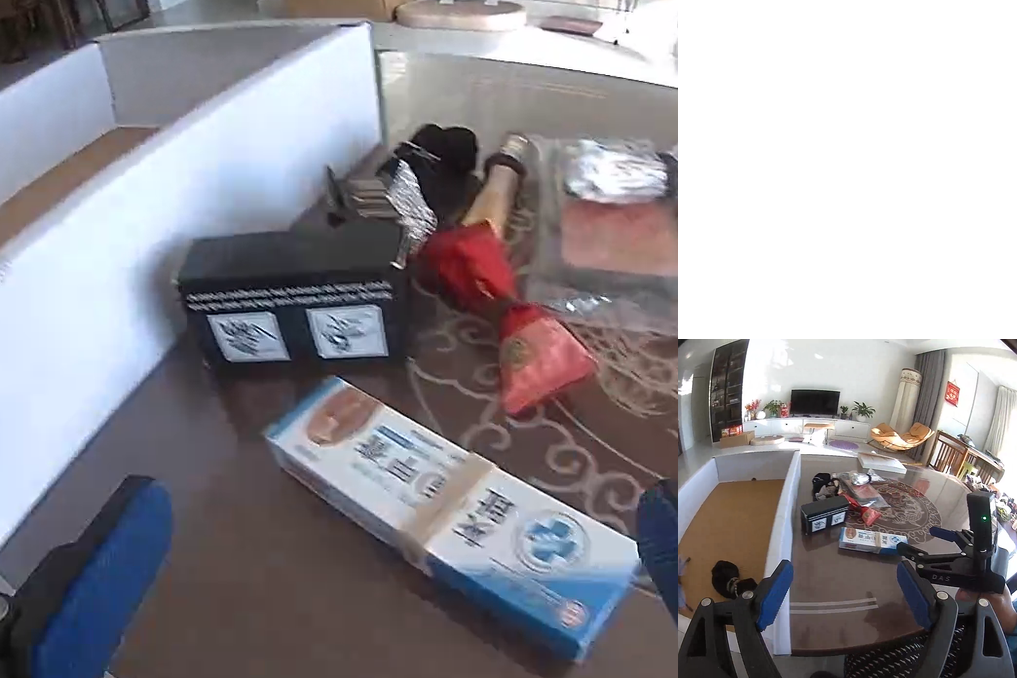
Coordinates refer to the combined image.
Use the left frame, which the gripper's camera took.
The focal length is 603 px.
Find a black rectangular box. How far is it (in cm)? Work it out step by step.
Pixel: (293, 309)
Edges: (180, 297), (406, 288)
Size in the image = √((406 - 180)² + (297 - 288)²) = 226 px
Physical size ≈ 9.8 cm
Depth = focal length · physical size / size in the image = 603 · 9.8 / 226 = 26.1 cm
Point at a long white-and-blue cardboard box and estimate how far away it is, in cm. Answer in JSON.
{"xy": [449, 510], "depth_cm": 19.0}
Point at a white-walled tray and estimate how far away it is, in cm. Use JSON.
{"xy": [20, 349], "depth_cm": 20.8}
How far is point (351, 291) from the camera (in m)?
0.24
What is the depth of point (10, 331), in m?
0.20
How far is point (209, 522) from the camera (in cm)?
21.9
